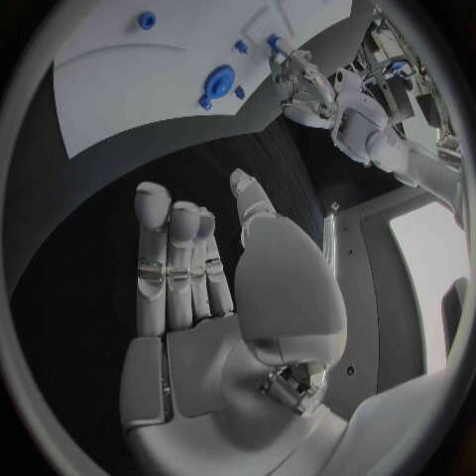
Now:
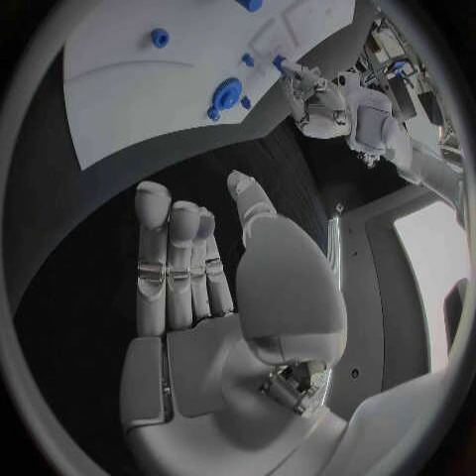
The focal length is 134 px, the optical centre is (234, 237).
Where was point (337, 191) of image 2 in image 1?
[333, 190]
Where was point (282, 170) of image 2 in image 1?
[278, 166]
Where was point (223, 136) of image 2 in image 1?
[217, 128]
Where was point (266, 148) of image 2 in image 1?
[262, 143]
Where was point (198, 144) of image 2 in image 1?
[191, 134]
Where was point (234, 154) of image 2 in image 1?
[230, 149]
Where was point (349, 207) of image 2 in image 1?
[345, 206]
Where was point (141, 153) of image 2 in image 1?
[132, 141]
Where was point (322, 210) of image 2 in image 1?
[318, 208]
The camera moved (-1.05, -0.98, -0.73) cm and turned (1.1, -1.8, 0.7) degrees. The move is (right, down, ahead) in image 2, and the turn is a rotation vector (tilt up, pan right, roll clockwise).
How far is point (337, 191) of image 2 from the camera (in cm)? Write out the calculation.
Match in image 1: (333, 190)
Lens distortion: too large to triangulate
Depth by eye: about 213.0 cm
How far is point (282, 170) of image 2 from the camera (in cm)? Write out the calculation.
Match in image 1: (278, 166)
Lens distortion: too large to triangulate
Depth by eye: about 142.6 cm
